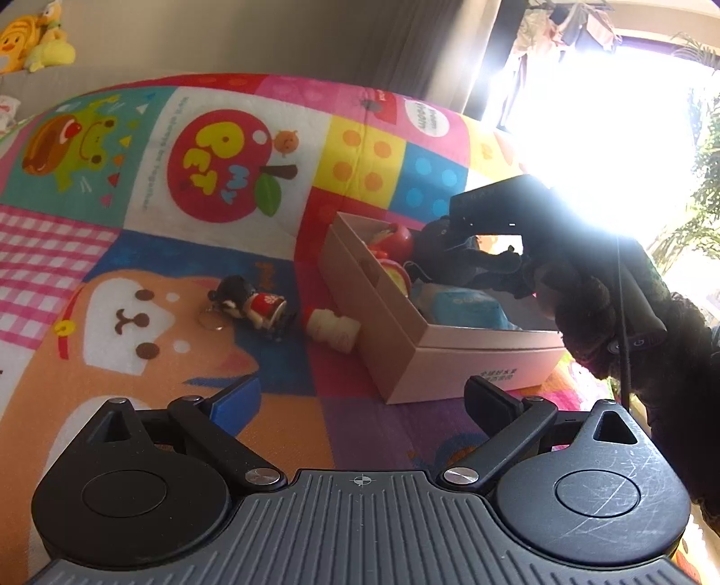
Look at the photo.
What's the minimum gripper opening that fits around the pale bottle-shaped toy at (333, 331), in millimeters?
25 mm
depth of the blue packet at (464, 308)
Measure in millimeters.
273 mm
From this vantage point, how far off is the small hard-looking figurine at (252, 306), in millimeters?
237 mm
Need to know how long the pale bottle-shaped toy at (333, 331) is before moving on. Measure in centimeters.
4 cm
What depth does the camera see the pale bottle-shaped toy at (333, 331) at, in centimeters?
26 cm
